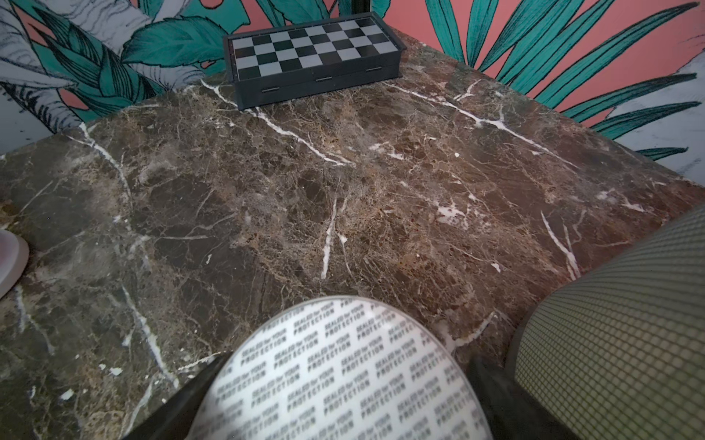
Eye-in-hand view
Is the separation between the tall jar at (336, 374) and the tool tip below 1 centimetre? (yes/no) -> no
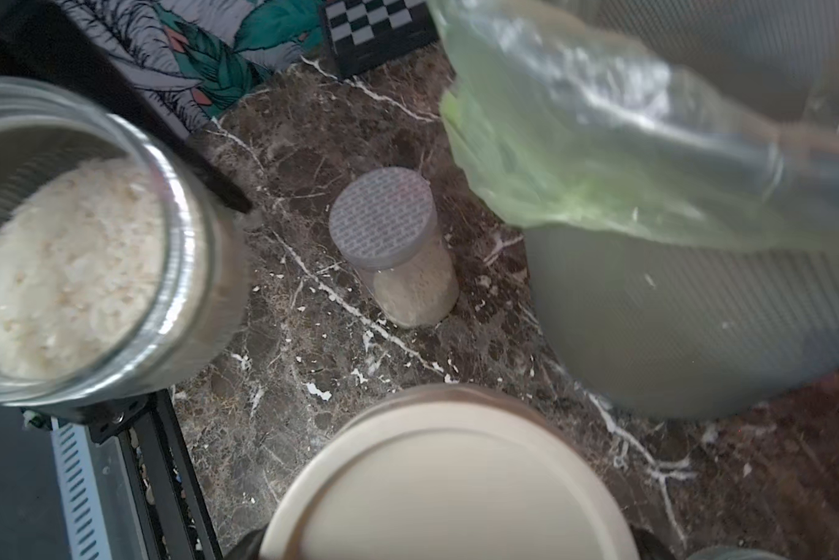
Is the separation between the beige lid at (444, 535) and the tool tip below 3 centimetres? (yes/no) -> yes
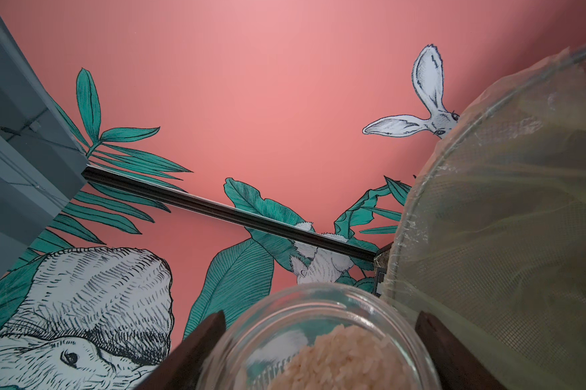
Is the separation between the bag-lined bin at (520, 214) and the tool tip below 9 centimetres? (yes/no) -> no
